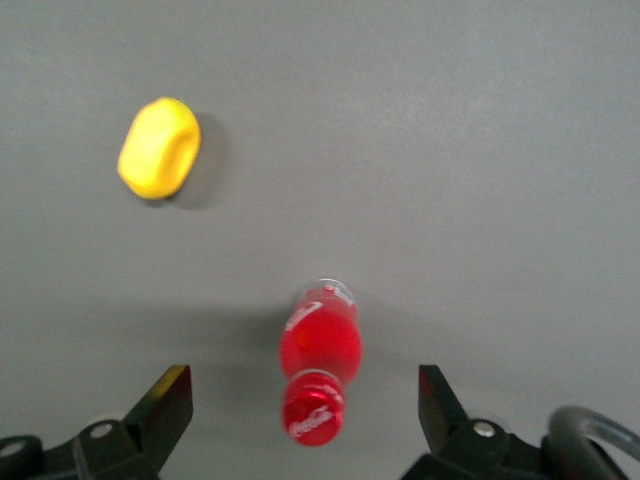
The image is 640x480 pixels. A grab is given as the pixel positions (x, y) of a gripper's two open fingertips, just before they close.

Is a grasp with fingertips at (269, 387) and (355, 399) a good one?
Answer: Yes

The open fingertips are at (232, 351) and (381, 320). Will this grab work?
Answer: No

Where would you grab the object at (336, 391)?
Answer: [[265, 383], [363, 387]]

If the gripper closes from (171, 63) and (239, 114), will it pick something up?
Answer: No

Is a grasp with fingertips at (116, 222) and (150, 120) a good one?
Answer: No

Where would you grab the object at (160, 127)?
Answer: [[131, 197], [165, 94]]

